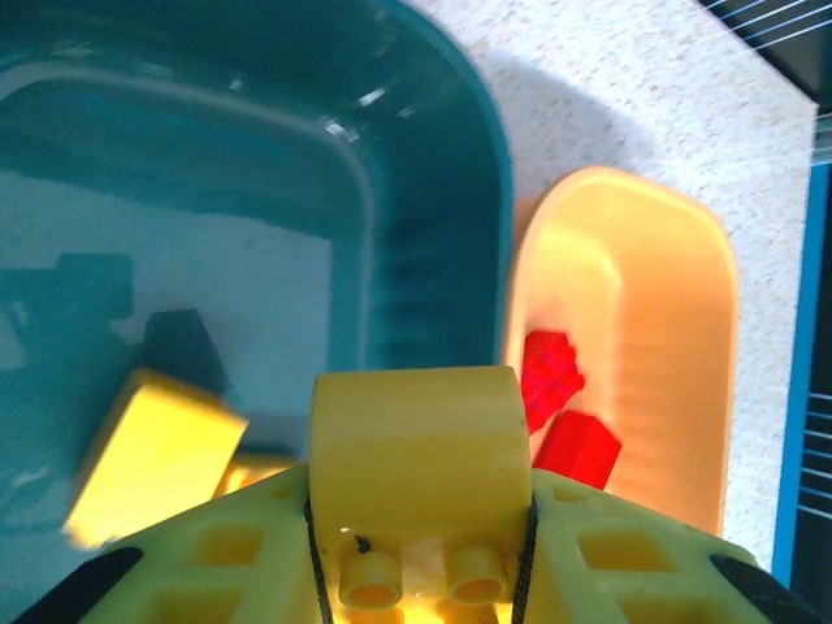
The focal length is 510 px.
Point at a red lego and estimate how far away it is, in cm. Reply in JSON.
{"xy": [579, 449], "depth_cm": 25.2}
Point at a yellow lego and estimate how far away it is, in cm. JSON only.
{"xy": [157, 458], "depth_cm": 13.8}
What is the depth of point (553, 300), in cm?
26.5
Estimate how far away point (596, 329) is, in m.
0.29
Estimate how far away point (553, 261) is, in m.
0.26
